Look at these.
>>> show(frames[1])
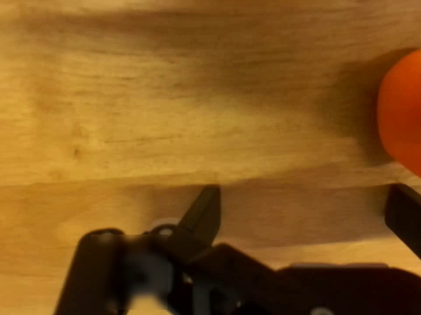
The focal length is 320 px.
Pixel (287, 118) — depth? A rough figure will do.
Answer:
about 0.13 metres
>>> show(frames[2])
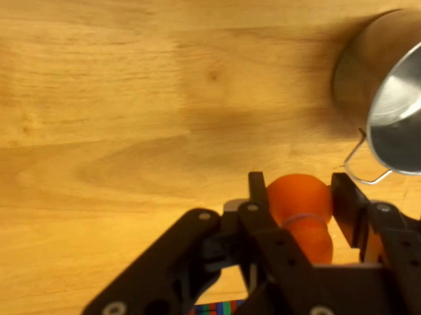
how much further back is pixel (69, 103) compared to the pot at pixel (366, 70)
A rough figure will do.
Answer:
about 0.06 metres
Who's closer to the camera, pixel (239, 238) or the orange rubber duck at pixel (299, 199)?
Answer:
pixel (239, 238)
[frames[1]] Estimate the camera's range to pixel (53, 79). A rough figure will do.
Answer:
about 0.13 metres
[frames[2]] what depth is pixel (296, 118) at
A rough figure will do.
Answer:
about 0.25 metres
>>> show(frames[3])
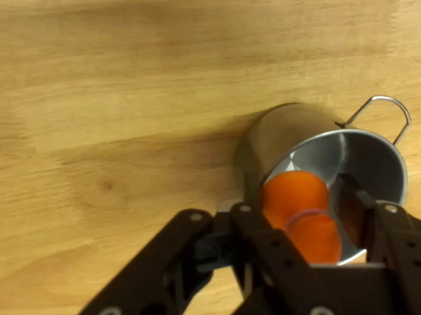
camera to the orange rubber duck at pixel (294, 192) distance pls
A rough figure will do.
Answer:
about 0.15 metres
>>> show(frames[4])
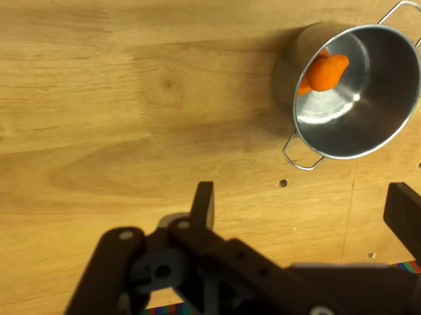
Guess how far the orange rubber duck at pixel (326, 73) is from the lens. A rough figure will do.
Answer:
about 0.22 metres
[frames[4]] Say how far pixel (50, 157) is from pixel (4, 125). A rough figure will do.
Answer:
about 0.04 metres
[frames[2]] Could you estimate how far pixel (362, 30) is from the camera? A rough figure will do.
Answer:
about 0.21 metres
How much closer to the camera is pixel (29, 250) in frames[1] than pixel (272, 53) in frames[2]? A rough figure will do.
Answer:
0.05 metres
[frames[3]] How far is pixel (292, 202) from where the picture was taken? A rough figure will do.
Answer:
about 0.15 metres
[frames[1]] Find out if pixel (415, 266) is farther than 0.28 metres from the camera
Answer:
no
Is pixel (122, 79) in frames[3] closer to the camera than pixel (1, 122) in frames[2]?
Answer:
yes
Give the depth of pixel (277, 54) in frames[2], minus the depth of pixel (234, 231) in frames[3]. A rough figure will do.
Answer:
0.11 metres
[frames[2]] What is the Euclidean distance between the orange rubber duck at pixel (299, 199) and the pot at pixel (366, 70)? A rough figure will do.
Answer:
about 0.09 metres
